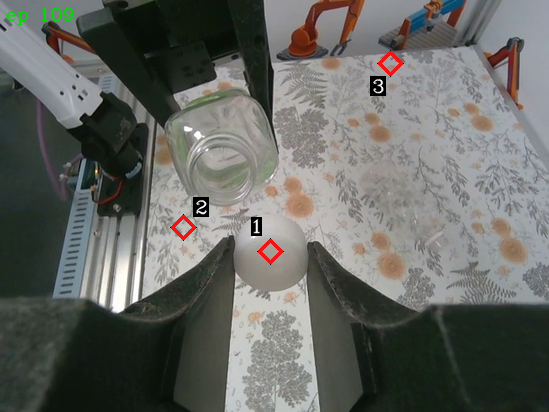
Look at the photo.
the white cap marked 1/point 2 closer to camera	white cap marked 1
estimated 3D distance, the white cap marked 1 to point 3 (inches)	29
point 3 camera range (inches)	29
